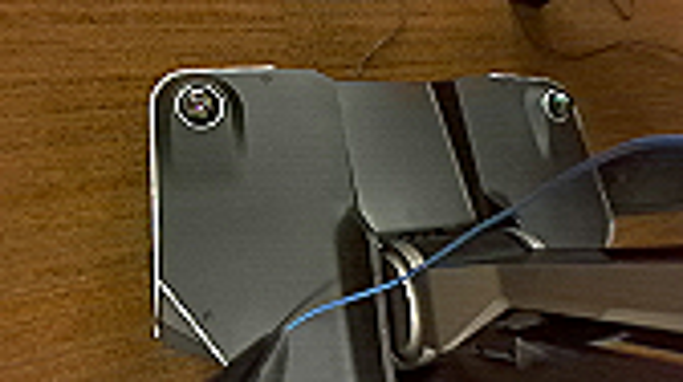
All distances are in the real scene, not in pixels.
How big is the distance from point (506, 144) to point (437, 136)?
10.1 centimetres

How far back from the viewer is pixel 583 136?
0.601 metres

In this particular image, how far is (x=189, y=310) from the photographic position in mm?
367

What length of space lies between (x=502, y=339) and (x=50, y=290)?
668 millimetres

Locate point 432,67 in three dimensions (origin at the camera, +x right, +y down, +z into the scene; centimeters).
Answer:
(21.6, -29.3, 86.9)

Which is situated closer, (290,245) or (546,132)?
(290,245)

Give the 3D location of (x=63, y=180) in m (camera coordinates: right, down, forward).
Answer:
(-0.472, -0.018, 0.626)

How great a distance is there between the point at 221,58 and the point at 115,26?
193mm

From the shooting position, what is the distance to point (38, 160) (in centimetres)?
62.0

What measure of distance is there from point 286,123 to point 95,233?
42.1 centimetres

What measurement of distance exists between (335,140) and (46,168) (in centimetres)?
51.6

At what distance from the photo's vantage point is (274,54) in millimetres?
783

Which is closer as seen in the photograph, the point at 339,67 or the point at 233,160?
the point at 233,160

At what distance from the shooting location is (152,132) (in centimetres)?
40.8

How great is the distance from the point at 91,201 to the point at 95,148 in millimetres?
94

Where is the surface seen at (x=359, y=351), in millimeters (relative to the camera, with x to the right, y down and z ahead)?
(19, 166, 382)

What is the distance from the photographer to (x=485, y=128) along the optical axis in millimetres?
539

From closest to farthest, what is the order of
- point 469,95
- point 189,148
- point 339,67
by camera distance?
point 189,148 < point 469,95 < point 339,67

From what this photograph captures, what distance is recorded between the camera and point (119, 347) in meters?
0.606

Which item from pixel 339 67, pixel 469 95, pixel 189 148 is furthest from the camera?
pixel 339 67

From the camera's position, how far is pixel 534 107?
0.576 meters

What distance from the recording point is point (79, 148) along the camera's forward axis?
0.640 m

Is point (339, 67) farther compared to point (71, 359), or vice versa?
point (339, 67)
